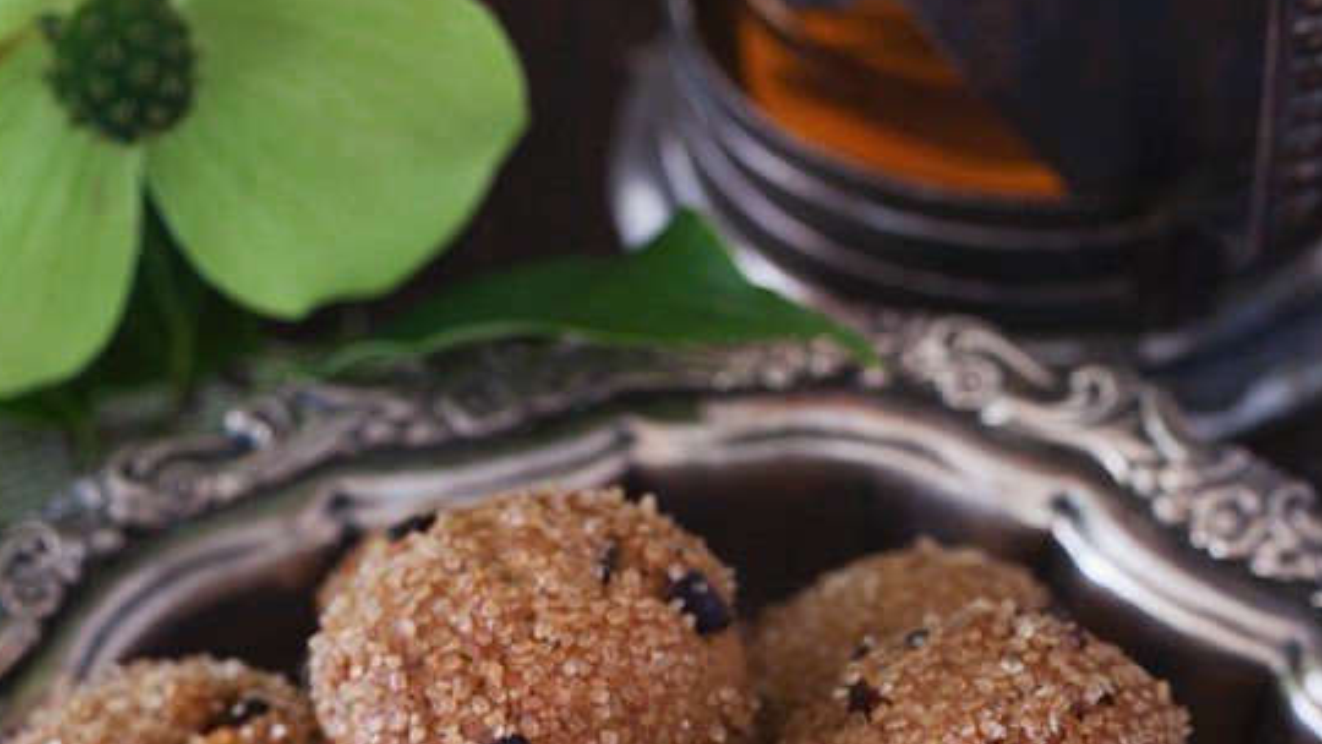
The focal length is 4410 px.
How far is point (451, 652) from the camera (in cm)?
38.1
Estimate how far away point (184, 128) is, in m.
0.442
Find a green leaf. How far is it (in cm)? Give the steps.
Location: (608, 307)
Edges: (334, 353), (862, 338)
Apparent size = √((862 - 334)² + (353 - 338)²) = 528 px
Actual size ≈ 5.5 cm
Distance = focal length × actual size / apparent size = 4410 × 5.5 / 528 = 45.9 cm
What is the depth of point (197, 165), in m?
0.445
